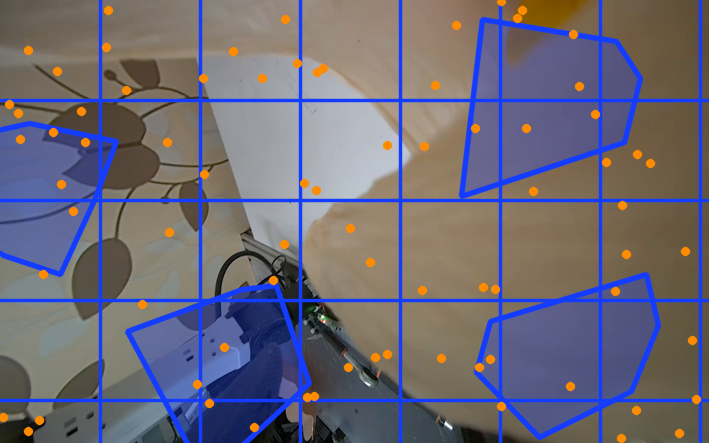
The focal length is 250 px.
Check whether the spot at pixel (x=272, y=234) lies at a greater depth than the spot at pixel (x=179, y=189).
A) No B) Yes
A)
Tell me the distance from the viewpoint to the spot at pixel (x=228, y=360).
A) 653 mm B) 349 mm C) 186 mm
B)
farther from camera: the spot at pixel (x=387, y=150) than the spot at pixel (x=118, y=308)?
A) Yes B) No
B)
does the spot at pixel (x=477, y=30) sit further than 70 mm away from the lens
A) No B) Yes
B)
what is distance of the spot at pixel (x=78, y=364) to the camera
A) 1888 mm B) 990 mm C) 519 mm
C)
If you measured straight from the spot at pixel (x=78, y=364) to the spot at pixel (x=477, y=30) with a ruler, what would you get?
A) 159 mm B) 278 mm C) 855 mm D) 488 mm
C)
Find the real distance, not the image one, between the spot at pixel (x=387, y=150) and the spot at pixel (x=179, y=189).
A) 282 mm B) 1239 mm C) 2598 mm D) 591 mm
D)
